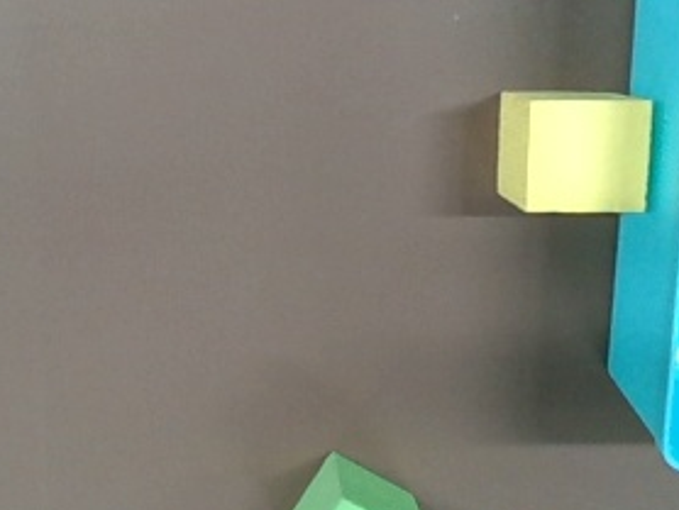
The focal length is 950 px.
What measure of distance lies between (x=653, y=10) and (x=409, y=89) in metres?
0.137

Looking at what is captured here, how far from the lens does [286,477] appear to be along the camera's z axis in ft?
1.965

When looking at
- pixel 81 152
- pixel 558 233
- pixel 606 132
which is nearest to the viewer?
pixel 606 132

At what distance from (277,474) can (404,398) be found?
9.2 centimetres

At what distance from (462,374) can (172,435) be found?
0.598ft

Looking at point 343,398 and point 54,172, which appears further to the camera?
point 343,398

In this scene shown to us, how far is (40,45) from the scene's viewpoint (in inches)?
20.36

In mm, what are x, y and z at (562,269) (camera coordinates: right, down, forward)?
(132, 8, 582)

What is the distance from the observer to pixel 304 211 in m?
0.557

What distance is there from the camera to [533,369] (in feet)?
1.957

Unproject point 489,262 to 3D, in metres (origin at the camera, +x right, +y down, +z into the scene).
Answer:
(0.088, 0.004, 0.577)

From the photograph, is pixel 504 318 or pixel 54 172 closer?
pixel 54 172

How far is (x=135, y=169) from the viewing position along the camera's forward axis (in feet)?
1.774

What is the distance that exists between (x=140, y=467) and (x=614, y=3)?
0.395 m

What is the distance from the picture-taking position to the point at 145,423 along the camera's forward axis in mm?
581

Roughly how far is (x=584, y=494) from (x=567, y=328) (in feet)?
0.365

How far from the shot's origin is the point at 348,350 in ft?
1.909

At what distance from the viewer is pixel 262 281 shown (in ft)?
1.855

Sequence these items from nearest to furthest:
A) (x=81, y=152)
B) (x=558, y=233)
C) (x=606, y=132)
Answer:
(x=606, y=132)
(x=81, y=152)
(x=558, y=233)

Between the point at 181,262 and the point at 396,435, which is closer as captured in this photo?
the point at 181,262

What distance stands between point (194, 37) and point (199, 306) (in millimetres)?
159

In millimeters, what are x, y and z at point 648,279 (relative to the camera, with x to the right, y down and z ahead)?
(164, 12, 525)

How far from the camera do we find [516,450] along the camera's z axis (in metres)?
0.609
